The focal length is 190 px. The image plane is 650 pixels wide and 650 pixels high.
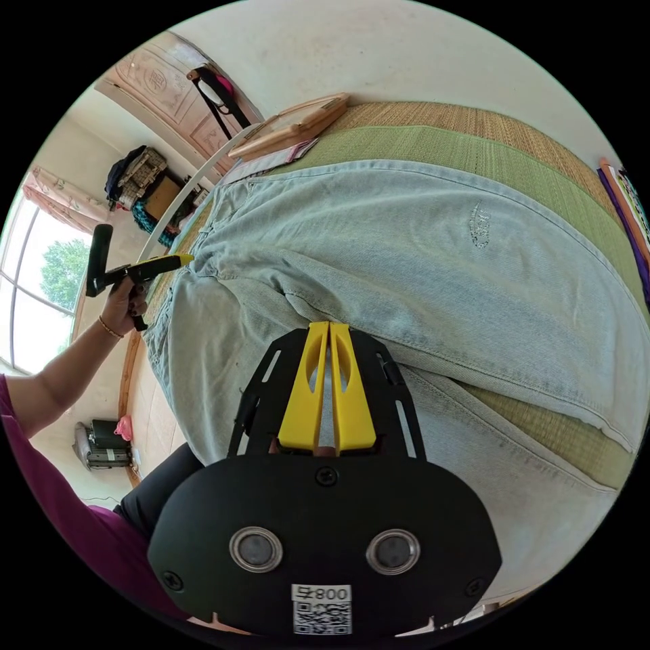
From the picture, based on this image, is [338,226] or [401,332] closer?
[401,332]

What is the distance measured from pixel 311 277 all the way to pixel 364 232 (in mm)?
89

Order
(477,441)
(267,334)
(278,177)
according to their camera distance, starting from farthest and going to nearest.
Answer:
(278,177) > (267,334) > (477,441)

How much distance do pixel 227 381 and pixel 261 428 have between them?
7.58 inches

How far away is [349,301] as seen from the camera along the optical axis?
0.580 feet

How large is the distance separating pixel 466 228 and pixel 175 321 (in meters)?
0.452

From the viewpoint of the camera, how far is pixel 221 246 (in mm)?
281

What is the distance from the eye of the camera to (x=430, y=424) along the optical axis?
0.135 metres

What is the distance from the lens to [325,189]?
0.237 m

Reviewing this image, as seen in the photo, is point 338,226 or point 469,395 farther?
point 338,226

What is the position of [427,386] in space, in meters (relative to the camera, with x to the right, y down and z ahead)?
(0.085, 0.046, 0.144)

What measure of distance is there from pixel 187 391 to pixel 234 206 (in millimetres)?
387

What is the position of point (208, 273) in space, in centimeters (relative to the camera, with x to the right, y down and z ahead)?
(-21.5, -10.6, 29.8)

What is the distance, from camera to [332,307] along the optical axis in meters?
0.182

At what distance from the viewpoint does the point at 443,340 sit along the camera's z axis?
148 millimetres

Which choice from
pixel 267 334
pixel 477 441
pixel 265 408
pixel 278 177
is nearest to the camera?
pixel 265 408

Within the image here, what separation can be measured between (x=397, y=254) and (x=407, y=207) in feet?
0.248

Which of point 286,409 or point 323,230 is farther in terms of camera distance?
point 323,230

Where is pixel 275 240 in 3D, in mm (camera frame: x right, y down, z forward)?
(-74, -132, 251)

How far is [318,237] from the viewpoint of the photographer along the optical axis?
227 millimetres

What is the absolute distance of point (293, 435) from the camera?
0.060 metres

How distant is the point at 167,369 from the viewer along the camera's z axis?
27.9 centimetres

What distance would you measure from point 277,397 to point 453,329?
0.154 metres
